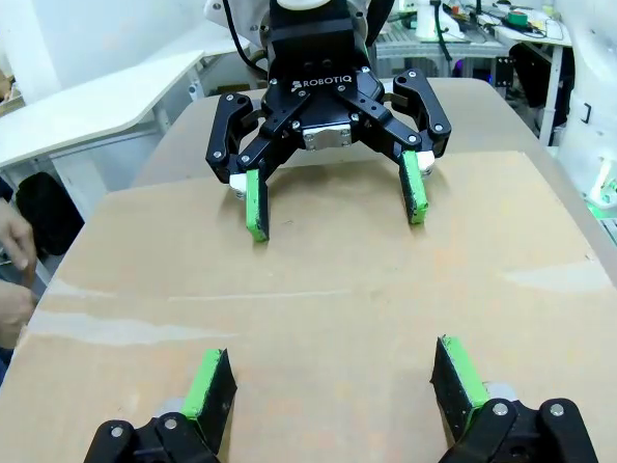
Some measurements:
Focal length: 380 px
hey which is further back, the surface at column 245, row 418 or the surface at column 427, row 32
surface at column 427, row 32
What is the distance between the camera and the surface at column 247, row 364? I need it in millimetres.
146
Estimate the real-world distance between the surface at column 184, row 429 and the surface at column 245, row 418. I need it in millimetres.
41
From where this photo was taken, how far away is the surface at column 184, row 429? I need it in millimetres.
89
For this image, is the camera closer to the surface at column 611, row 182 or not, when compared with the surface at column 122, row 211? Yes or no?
no
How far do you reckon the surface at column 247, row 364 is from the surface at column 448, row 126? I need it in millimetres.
172
